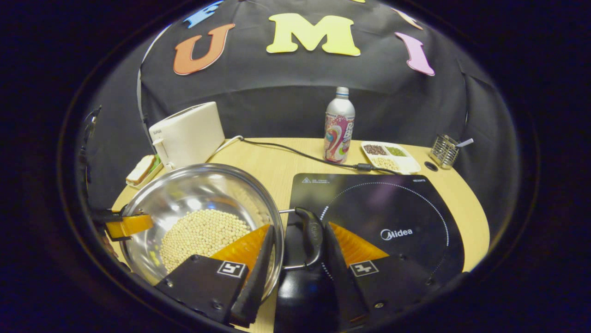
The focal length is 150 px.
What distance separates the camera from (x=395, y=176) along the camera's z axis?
0.749ft

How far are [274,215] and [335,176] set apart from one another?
0.439 feet

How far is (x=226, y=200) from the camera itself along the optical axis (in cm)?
22.3

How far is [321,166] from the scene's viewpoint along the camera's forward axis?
1.142 ft

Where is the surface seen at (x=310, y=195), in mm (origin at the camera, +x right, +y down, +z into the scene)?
(20, 41, 210)

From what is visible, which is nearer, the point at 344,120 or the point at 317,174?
the point at 317,174

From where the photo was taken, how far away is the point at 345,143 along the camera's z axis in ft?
1.060

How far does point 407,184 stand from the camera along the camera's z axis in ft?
0.679

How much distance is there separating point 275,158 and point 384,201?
0.925 feet

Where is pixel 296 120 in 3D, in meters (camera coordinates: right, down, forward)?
(0.001, -0.220, 0.551)

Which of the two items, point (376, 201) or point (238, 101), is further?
point (238, 101)

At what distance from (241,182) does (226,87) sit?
1.675 ft

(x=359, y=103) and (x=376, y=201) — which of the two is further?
(x=359, y=103)

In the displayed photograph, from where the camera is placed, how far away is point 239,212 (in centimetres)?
21.0

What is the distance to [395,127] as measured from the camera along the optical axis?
516 millimetres

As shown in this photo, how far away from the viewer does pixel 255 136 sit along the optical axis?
599 millimetres

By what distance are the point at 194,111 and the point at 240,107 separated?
0.261 meters

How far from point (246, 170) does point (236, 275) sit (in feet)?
1.008

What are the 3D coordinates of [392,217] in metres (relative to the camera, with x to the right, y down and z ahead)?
(0.129, 0.072, 0.159)

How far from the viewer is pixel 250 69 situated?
16.57 inches

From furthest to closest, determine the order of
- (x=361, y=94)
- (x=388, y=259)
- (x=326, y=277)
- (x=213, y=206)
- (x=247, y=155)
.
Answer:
(x=361, y=94) → (x=247, y=155) → (x=213, y=206) → (x=326, y=277) → (x=388, y=259)

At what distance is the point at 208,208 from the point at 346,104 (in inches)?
13.82

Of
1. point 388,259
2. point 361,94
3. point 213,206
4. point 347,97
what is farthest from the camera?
point 361,94
